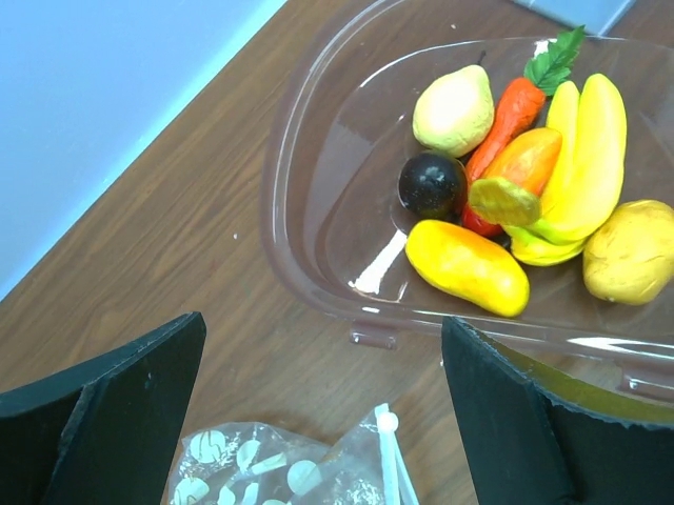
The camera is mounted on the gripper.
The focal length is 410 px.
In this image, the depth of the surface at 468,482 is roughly 36.0cm.
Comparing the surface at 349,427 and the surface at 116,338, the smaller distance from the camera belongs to the surface at 349,427.
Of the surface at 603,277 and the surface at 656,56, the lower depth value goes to the surface at 603,277.
